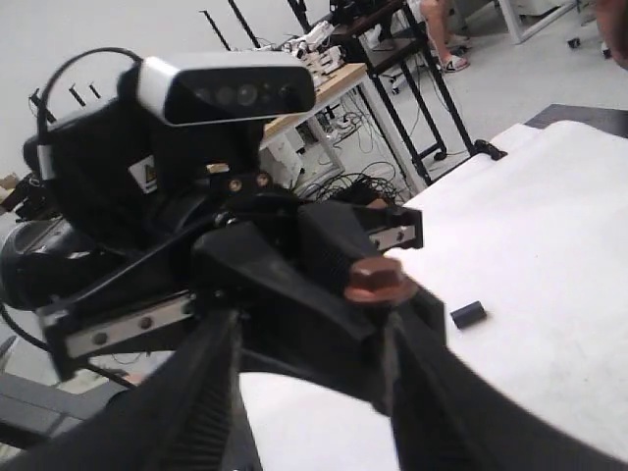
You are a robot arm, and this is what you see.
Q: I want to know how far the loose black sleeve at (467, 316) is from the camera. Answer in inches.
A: 19.7 inches
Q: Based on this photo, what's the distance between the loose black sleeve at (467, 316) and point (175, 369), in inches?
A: 18.1 inches
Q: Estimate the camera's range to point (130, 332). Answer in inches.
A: 6.4 inches
